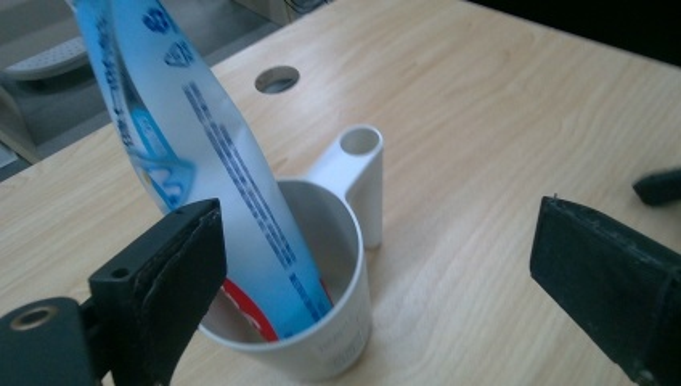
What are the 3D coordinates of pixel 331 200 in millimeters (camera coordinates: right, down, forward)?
(-4, 3, 158)

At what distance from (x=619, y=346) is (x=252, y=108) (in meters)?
0.34

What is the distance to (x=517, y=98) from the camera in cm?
31.7

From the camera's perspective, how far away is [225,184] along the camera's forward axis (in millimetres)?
133

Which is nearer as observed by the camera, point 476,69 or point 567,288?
point 567,288

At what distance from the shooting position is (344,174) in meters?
0.16

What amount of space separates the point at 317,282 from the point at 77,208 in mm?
260

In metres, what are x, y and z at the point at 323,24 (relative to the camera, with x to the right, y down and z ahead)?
(-0.022, -0.214, 0.442)

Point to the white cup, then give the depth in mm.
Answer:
[338,322], 128 mm

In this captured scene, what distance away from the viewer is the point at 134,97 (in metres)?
0.11

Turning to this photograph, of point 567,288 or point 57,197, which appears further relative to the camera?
point 57,197

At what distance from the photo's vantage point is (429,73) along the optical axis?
356mm

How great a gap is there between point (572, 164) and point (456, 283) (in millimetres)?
138

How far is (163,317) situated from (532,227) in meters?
0.24

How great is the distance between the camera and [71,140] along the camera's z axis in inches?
52.65

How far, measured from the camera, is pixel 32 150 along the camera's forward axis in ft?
4.16

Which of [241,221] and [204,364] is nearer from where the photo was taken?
[241,221]

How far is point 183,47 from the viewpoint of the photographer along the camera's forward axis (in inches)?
4.32
